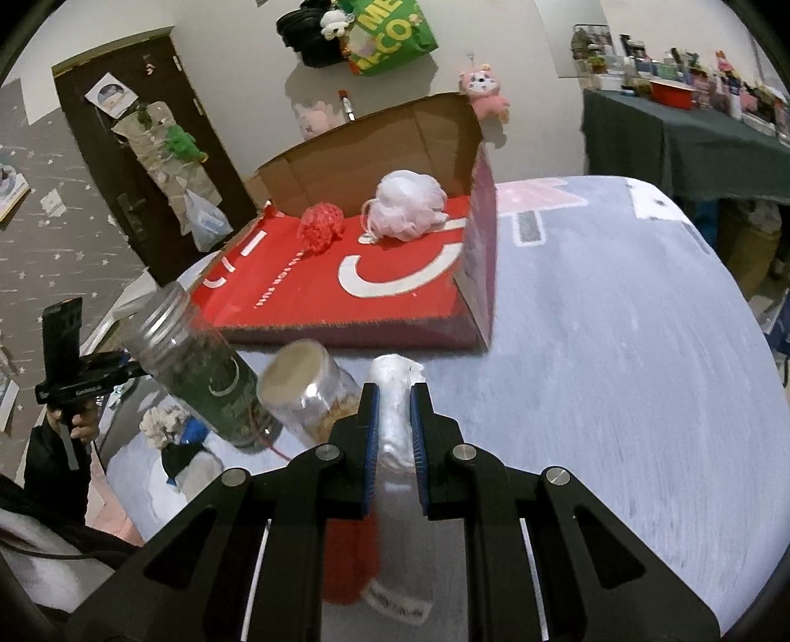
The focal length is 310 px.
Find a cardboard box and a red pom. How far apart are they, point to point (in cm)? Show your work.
Cardboard box: at (423, 293), depth ~ 25.5 cm
Red pom: at (322, 221), depth ~ 36.5 cm
Difference in the image plane ~ 15.2 cm
Depth difference = 36.5 - 25.5 = 11.0 cm
Straight-line distance = sqrt(difference in the image plane**2 + depth difference**2) = sqrt(15.2**2 + 11.0**2) = 18.8 cm
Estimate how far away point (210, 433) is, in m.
0.226
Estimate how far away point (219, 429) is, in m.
0.174
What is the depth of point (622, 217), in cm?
23.4
